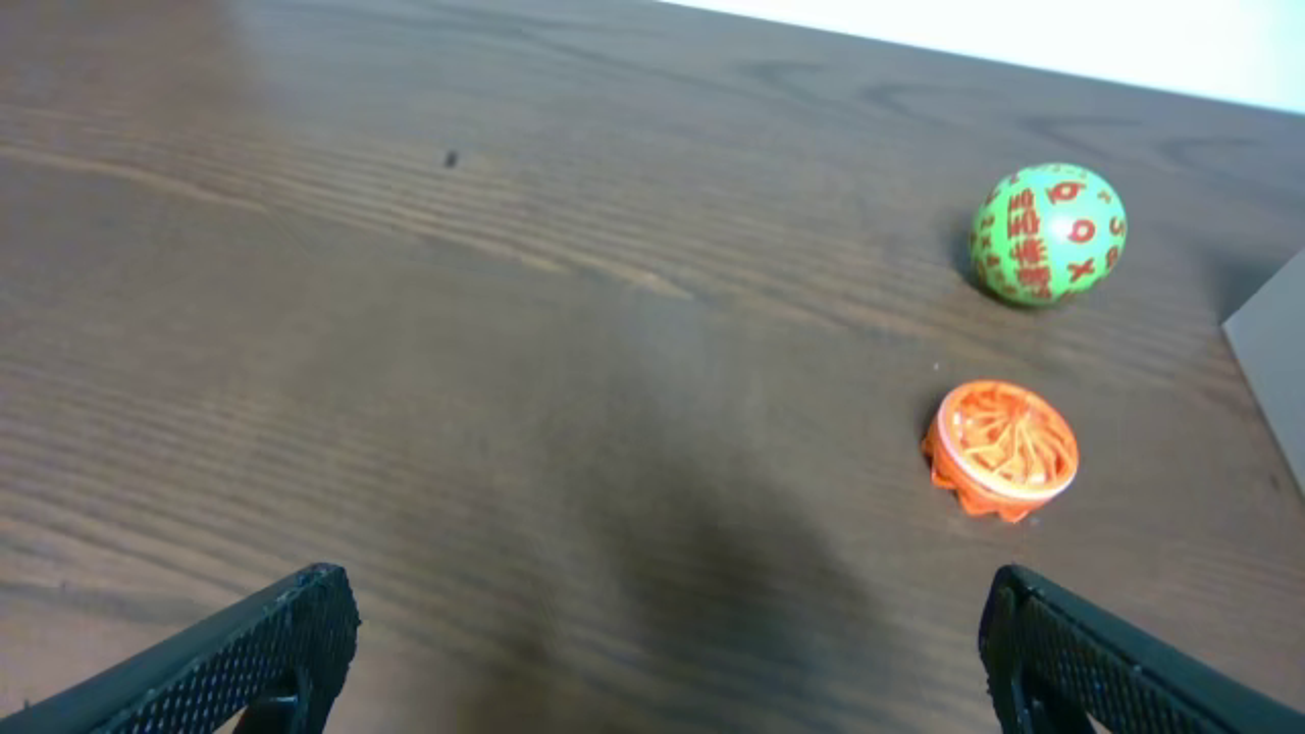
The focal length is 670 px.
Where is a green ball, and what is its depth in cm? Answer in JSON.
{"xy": [1049, 227], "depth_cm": 28.8}
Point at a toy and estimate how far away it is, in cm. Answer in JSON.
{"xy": [1000, 447], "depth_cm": 24.5}
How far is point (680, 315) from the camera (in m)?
0.309
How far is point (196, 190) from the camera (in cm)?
33.7
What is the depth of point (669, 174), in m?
0.384
